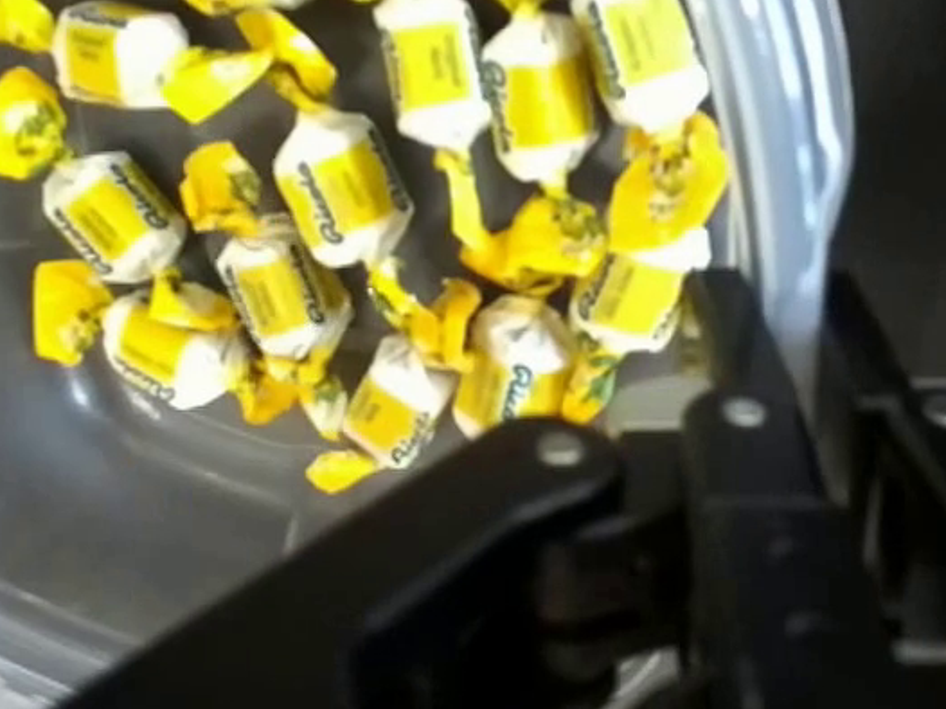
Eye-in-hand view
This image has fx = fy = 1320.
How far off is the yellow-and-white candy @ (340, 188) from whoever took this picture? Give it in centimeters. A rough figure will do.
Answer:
approximately 20 cm
